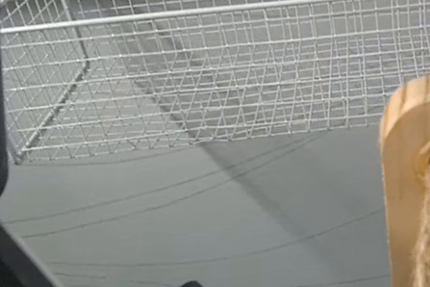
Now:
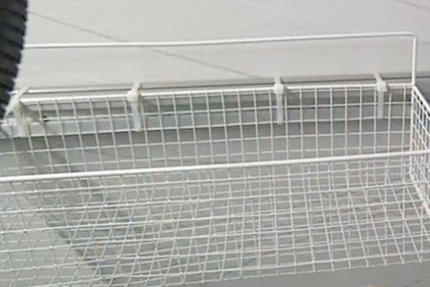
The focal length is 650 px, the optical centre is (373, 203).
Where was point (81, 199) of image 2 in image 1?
[167, 59]
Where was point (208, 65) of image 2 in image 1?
out of view
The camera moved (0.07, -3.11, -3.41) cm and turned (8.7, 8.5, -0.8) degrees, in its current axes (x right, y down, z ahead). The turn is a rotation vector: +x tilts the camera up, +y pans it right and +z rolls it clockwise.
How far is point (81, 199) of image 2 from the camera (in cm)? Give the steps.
Match in image 1: (167, 59)
Lens distortion: small, but non-square pixels can throw off triangulation
Depth by eye ≈ 54.8 cm
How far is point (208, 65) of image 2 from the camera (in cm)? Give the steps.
Match in image 1: out of view, so can't triangulate
Depth by eye ≈ 53.6 cm
